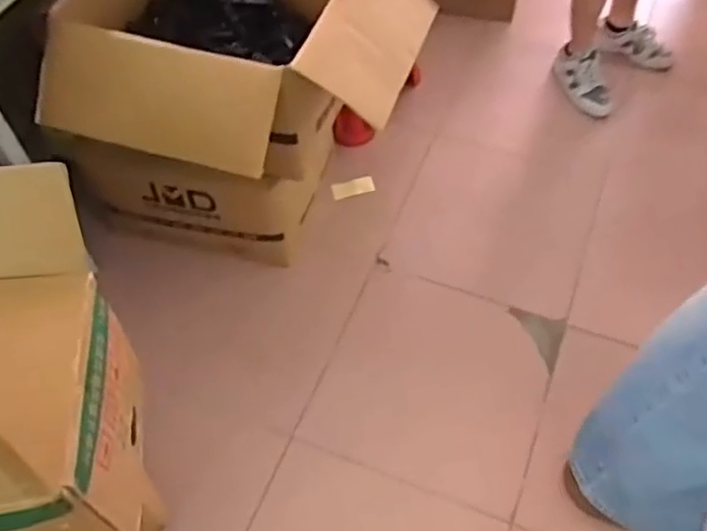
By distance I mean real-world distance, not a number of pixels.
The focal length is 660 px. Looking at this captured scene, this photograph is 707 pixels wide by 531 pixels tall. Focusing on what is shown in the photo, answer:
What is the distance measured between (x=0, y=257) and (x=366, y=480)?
801mm

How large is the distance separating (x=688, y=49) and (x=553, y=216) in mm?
1052

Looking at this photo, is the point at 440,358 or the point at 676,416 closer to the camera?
the point at 676,416

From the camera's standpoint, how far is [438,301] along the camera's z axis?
1598mm

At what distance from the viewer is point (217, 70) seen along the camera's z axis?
121.0cm

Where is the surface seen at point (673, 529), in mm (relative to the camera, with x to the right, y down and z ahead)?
(583, 481, 1182)

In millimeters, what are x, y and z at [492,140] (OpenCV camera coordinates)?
(418, -375, 1975)

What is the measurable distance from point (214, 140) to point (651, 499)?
1040 millimetres

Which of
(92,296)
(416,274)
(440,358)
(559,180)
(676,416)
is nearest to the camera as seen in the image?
(92,296)

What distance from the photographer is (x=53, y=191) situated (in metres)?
0.896

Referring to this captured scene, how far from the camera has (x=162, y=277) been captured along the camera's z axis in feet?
5.224

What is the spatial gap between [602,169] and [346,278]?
85.3 cm

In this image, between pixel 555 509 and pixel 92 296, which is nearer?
pixel 92 296

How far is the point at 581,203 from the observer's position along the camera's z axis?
6.179ft

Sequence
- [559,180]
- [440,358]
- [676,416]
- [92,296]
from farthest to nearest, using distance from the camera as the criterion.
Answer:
[559,180] > [440,358] > [676,416] > [92,296]

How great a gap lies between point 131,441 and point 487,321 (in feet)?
2.903

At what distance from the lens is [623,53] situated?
204.4cm

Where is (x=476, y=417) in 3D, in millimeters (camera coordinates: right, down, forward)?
(272, 335, 1445)

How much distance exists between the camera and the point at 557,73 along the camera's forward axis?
1994mm

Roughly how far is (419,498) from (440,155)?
1007mm

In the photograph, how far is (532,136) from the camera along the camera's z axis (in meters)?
1.968

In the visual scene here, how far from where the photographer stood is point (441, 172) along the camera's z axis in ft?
6.267

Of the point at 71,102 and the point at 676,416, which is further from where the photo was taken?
the point at 71,102
